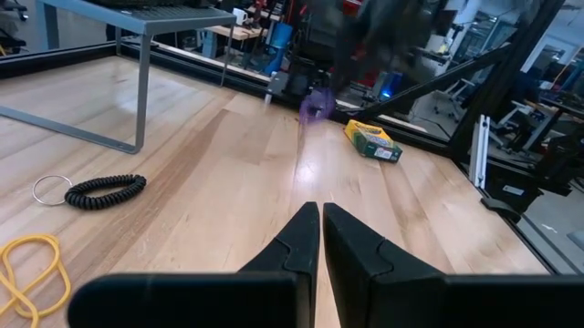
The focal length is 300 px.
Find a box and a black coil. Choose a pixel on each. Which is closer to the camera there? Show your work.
Box: at (374, 144), depth ≈ 49.4 cm
Black coil: at (84, 201), depth ≈ 23.3 cm
Compare the depths: 23.3 < 49.4
Closer to the camera: black coil
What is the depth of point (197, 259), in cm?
22.7
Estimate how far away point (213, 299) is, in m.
0.035
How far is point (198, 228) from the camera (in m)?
0.254
